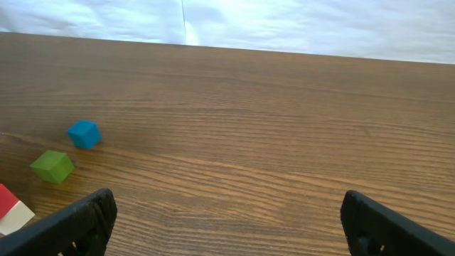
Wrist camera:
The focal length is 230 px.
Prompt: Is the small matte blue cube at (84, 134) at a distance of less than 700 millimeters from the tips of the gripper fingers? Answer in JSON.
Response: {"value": true}

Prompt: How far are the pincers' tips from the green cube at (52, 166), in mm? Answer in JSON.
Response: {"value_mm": 253}

